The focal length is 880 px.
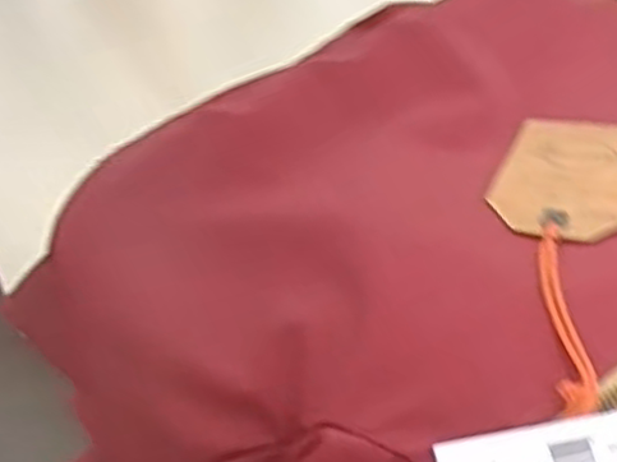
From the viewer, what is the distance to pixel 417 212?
0.35 meters

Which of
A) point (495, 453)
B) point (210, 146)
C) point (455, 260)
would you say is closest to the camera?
point (495, 453)

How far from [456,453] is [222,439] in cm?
9.7

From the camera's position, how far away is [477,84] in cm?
42.7

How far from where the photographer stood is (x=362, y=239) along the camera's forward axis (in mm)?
343

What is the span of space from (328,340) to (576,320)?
0.09m

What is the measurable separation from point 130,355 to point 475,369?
14.9cm

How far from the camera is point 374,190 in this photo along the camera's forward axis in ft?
1.19

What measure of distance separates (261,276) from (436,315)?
0.263ft

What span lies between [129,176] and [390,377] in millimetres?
187

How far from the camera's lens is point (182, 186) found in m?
0.41

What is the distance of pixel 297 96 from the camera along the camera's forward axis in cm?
42.6

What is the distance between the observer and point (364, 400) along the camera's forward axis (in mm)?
289

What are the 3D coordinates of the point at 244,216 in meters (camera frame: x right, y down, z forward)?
(-0.027, -0.006, 0.382)

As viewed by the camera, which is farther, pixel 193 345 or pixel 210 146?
pixel 210 146

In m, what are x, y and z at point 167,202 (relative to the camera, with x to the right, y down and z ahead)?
(-0.063, -0.013, 0.403)

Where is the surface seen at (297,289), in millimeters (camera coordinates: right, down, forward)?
(-4, 22, 340)

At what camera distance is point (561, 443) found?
0.838 ft

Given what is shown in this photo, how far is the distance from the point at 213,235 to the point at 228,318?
51 millimetres

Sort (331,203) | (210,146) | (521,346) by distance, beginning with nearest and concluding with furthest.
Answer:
(521,346) < (331,203) < (210,146)

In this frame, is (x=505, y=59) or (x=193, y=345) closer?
(x=193, y=345)

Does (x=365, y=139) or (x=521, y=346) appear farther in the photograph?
(x=365, y=139)

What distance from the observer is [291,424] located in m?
0.30
